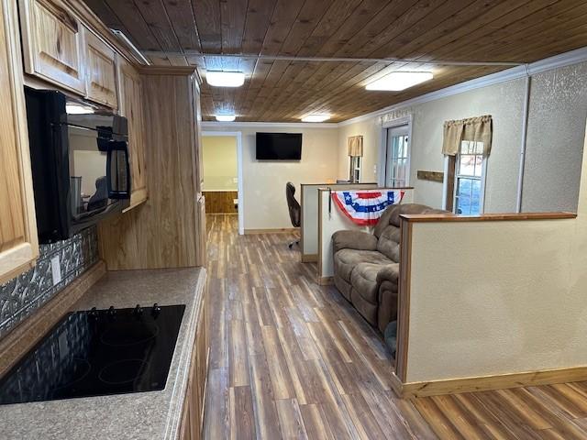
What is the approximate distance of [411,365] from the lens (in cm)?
255

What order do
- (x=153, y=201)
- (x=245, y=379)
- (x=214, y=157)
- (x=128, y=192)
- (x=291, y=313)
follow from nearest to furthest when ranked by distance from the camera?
(x=128, y=192), (x=153, y=201), (x=245, y=379), (x=291, y=313), (x=214, y=157)

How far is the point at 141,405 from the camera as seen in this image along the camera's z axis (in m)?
1.13

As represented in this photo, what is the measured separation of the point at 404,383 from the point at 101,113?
2335 mm

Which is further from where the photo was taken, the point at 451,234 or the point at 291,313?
the point at 291,313

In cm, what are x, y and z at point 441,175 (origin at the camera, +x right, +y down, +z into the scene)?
(173, -52, 453)

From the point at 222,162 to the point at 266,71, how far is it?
738cm

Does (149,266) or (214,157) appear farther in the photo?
(214,157)

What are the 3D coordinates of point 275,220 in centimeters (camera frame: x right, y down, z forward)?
(-38, 1, 830)

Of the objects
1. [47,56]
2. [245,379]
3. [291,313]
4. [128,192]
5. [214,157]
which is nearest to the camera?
[47,56]

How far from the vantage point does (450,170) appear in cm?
439

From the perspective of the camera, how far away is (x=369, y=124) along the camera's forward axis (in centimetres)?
668

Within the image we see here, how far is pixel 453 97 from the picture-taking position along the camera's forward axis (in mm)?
4266

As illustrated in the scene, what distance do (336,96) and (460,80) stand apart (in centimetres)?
143

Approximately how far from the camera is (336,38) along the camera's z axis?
2.43m

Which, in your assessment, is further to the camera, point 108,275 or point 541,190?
point 541,190

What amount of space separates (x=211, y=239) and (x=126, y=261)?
515 centimetres

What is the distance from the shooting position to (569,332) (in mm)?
2676

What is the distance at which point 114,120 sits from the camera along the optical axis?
1.48 metres

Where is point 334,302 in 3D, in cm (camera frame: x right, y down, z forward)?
(45, 91, 425)

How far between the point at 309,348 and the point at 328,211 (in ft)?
6.24

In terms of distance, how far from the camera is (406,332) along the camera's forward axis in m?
2.50

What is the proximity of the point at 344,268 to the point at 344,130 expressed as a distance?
457 centimetres
